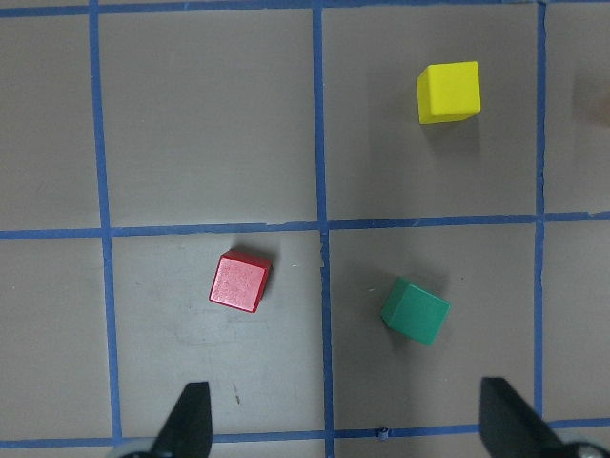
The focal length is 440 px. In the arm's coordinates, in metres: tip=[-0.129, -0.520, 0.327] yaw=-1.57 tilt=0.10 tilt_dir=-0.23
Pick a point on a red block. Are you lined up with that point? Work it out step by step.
Red block: at (240, 279)
Going straight down, the gripper lands at: (314, 277)
Gap right in the picture ~ -0.075 m
Gap up in the picture ~ 0.007 m
Picture right, in the arm's axes = (cos(yaw), sin(yaw)) = (cos(-1.57), sin(-1.57)) = (0.001, -1.000)
Picture up, in the arm's axes = (-sin(yaw), cos(yaw)) = (1.000, 0.001)
Move = gap right * picture right + gap up * picture up = -0.075 * (0.001, -1.000) + 0.007 * (1.000, 0.001) = (0.007, 0.075) m
New position = tip + move = (-0.129, -0.520) + (0.007, 0.075) = (-0.122, -0.445) m
Distance to move = sqrt(0.007**2 + 0.075**2) = 0.075 m
Lined up (within 0.02 m)? 0.075 >= 0.02, so no
